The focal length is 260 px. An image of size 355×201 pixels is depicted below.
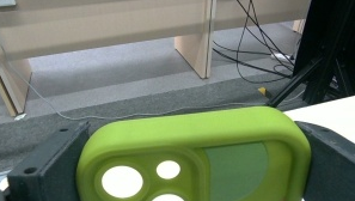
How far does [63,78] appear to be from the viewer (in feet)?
6.177

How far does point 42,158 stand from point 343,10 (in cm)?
145.2

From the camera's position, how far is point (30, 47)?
136.4cm

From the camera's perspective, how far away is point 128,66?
201.3cm

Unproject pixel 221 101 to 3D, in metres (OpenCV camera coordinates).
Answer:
(0.266, 0.006, 1.586)

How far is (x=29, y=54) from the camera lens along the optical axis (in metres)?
1.385

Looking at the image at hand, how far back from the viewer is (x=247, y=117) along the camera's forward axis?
0.284 feet

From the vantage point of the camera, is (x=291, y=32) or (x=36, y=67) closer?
(x=36, y=67)

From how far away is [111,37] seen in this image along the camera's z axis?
150.1 centimetres

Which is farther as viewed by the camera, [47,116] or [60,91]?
[60,91]

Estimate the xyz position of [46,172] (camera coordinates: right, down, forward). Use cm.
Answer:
(-3.4, 1.9, 6.4)

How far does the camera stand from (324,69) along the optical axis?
136.9cm

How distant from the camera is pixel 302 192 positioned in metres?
0.088

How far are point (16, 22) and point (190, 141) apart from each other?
58.49 inches

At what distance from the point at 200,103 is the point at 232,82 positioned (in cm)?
33.0

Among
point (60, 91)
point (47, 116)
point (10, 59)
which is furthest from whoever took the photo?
point (60, 91)

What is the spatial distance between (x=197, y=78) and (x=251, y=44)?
0.671 m

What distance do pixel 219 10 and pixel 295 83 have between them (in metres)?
0.602

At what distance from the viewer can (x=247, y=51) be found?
2.117 m

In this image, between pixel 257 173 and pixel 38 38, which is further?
pixel 38 38

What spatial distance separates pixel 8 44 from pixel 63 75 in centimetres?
61.2

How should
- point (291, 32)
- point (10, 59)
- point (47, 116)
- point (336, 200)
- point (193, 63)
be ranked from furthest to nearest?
point (291, 32) → point (193, 63) → point (47, 116) → point (10, 59) → point (336, 200)

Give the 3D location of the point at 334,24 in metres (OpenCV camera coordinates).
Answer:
(0.739, -0.357, 1.272)
